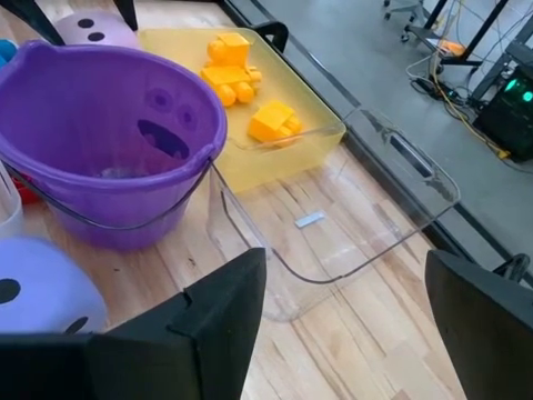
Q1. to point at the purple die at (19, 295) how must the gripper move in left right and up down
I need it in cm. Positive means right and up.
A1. -19.4, -7.8

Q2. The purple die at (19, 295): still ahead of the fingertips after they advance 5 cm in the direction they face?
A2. yes

